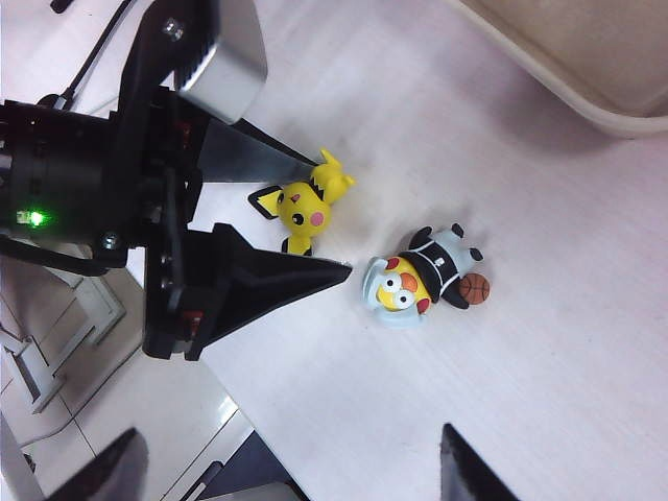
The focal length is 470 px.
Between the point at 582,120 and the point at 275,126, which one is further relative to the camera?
the point at 275,126

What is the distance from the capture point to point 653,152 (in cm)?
23.1

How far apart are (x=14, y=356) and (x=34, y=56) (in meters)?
1.35

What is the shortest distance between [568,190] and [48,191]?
232mm

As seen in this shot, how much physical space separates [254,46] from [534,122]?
0.17m

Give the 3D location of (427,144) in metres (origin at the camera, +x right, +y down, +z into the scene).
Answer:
(0.051, -0.061, 0.276)

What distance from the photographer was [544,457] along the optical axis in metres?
0.22

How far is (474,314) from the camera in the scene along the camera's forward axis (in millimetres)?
245

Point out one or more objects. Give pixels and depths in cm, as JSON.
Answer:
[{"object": "yellow-and-black doll", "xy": [305, 205], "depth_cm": 26.4}, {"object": "pale blue doll", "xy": [423, 276], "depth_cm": 23.5}]

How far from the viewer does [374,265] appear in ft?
0.77

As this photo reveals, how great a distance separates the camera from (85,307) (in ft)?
4.58

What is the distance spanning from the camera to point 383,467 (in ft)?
0.80

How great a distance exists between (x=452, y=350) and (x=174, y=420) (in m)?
1.15

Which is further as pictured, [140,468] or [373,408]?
[373,408]

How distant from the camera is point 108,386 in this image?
132.1cm

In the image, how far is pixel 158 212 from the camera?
0.646 ft

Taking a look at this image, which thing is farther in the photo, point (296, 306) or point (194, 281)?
point (296, 306)

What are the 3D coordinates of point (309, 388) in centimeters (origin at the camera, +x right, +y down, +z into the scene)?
(-1.7, 7.9, 26.9)
